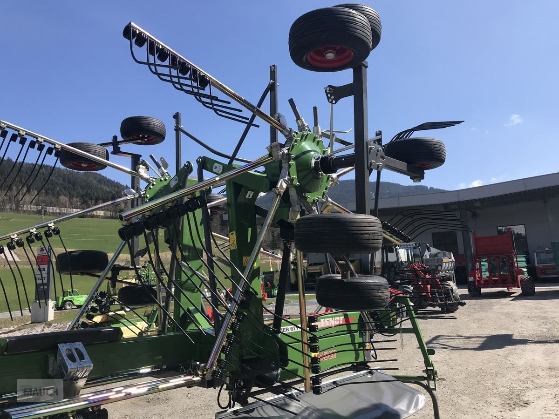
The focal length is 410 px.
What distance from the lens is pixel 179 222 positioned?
3.87 m

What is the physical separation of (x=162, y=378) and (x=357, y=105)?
93.3 inches

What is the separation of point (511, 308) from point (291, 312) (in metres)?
7.01

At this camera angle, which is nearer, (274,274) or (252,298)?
(252,298)

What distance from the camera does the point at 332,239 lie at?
250 centimetres

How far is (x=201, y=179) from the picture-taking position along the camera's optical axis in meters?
3.87

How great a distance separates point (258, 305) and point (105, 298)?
191cm

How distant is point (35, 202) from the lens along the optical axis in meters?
4.42

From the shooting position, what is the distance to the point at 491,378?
5754mm

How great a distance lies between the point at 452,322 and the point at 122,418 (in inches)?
361

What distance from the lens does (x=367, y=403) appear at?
11.2 feet

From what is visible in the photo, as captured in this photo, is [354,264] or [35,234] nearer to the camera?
[35,234]

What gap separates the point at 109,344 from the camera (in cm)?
274

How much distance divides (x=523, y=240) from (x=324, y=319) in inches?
1171

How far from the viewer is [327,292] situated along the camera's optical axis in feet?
8.93

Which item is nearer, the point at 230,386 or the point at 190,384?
the point at 190,384

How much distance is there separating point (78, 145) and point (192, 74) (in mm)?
2010

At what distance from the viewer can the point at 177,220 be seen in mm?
3914

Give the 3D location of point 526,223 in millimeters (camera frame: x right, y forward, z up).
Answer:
(15622, 25875, -870)

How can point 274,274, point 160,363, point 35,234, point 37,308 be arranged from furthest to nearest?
point 274,274 → point 37,308 → point 35,234 → point 160,363

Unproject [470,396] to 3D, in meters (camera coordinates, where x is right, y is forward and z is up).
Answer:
(2.33, 4.98, -2.29)

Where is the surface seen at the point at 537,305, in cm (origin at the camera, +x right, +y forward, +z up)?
(838, 1328, -311)

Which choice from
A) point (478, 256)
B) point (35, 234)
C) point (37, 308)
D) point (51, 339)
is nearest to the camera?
point (51, 339)
